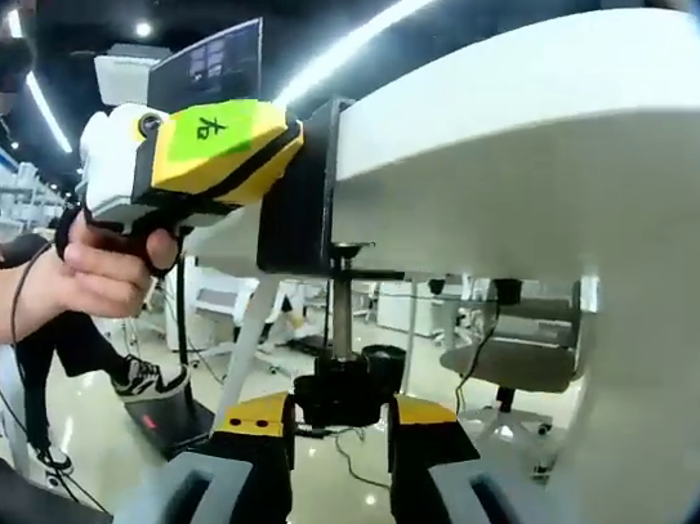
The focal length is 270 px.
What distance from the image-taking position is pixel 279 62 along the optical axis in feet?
7.662

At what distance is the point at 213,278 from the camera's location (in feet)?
4.731

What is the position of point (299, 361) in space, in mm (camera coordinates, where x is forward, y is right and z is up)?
(1825, -356, -706)

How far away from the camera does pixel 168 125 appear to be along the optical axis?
66 mm

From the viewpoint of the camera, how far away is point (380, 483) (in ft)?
2.152

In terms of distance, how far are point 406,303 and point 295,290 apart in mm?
1202

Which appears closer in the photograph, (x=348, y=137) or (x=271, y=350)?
(x=348, y=137)

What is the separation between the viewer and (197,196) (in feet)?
0.274

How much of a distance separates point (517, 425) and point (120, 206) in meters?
1.247

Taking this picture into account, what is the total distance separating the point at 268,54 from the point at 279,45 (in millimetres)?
183

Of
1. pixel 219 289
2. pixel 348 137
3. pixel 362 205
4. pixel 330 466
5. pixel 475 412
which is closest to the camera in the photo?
pixel 348 137

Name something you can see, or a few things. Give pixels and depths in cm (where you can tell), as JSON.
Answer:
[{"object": "clamp bracket", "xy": [302, 187], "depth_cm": 8.0}, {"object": "worktop", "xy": [539, 122]}, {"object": "screw knob", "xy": [339, 386], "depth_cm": 9.4}]

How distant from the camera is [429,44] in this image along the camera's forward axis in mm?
1972

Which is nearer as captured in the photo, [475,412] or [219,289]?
[475,412]

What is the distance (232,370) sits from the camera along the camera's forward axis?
0.691 metres

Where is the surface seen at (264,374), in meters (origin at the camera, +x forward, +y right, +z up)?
(1.534, -0.527, -0.698)

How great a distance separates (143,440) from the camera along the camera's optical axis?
58.9cm

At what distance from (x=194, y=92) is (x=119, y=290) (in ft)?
3.333
